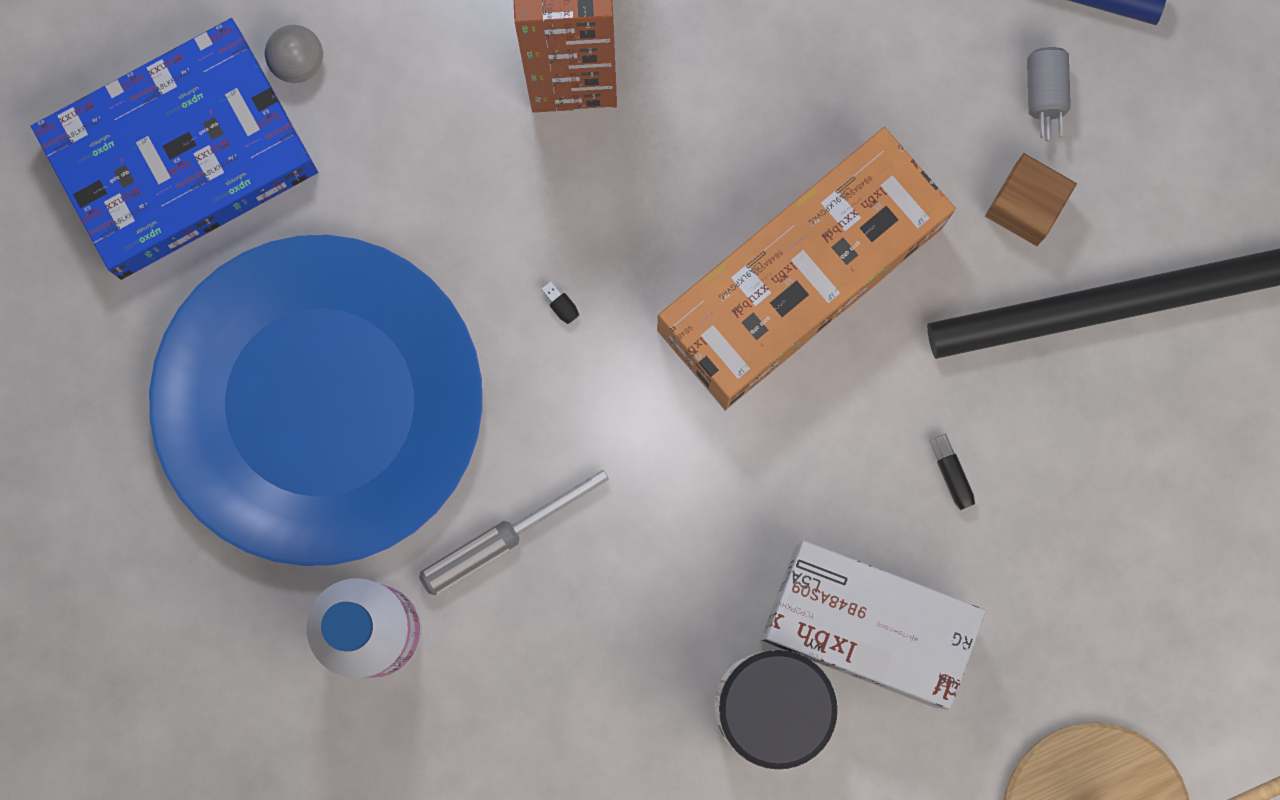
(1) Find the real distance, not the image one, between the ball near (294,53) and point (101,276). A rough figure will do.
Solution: 20 cm
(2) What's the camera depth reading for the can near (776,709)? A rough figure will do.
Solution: 141 cm
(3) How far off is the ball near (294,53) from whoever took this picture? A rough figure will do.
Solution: 153 cm
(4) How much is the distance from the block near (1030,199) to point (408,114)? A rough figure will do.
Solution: 43 cm
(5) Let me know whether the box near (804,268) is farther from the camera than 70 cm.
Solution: Yes
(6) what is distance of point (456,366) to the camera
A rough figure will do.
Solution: 153 cm
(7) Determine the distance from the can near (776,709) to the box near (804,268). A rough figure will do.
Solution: 29 cm
